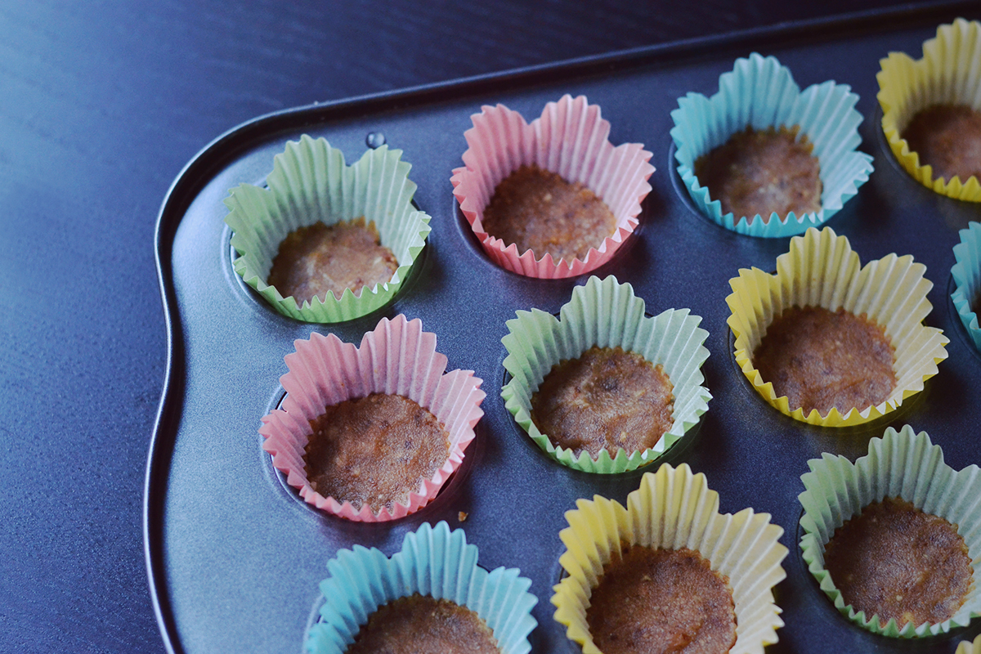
Q1. I'm curious how wide the blue cupcake liner at (763,109) is. Measure in inches.
A1. 2.0 inches

Q2. How wide is the pale green cupcake liner at (605,329), for grasping purposes (inches)?
A2. 1.8 inches

Q3. Depth of the brown raw cupcake batter at (826,360) from the viewer (inches)?
A3. 13.4 inches

Q4. Please determine how far apart the yellow cupcake liner at (835,290) and the brown raw cupcake batter at (826,360) are. Measure in inches.
A4. 0.7 inches

Q5. Is the yellow cupcake liner at (835,290)'s width under 3.2 inches? Write 1 for yes and 0 for no.
A5. 1

